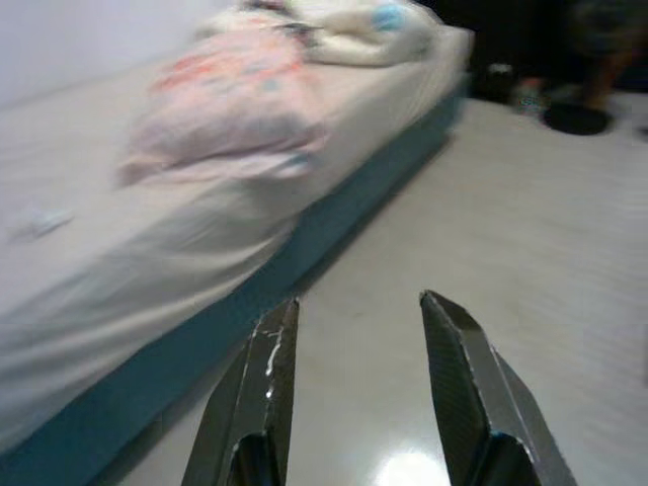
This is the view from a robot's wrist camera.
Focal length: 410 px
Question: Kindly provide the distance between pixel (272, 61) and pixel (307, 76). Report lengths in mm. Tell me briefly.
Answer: roughly 84 millimetres

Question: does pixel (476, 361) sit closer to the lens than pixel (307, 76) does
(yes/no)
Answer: yes

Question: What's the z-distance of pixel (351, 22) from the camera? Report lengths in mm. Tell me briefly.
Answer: 1227 millimetres or so.

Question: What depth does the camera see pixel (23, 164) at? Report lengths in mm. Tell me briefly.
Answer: Roughly 919 millimetres from the viewpoint.

